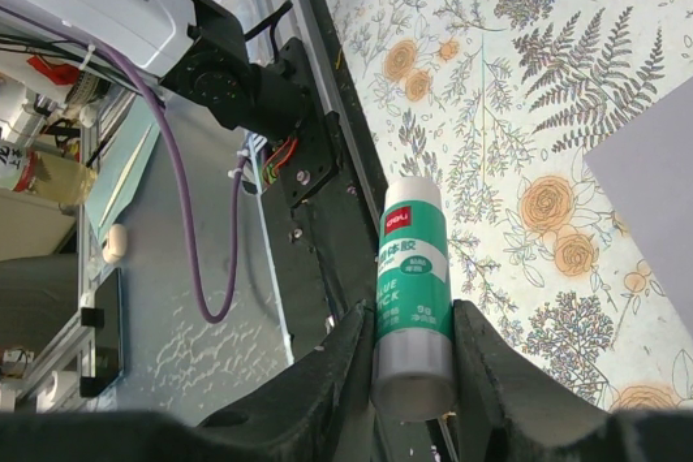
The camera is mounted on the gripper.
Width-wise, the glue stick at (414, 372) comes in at 2 cm.
